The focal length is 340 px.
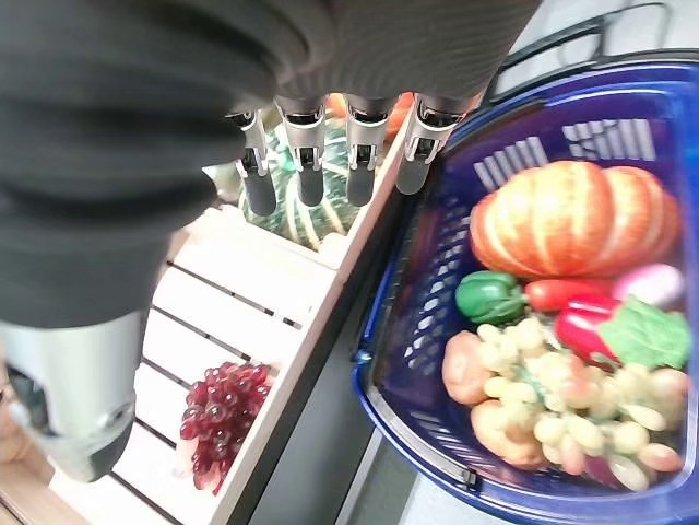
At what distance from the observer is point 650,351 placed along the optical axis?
0.343m

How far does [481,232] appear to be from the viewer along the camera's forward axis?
0.501 m

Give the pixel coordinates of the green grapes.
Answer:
(557, 383)

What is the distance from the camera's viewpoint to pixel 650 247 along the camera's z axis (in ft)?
1.340

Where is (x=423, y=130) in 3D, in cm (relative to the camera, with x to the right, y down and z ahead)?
(3.7, -5.9, 13.7)

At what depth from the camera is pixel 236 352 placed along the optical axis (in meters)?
0.522

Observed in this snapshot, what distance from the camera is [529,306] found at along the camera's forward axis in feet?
1.584

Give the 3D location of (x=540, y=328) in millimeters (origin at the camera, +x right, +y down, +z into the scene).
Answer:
(264, 60, 436)

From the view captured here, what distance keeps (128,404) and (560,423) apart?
410 mm

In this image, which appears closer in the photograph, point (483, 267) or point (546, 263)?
point (546, 263)

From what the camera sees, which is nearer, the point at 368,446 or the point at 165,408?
the point at 165,408

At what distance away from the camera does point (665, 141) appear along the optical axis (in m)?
0.387

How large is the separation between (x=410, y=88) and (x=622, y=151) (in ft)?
1.675

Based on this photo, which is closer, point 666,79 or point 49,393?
point 49,393

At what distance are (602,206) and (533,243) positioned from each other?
0.258 feet

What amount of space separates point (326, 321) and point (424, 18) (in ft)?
1.130

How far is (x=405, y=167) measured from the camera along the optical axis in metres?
0.167

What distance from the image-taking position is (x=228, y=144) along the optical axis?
6.6 centimetres
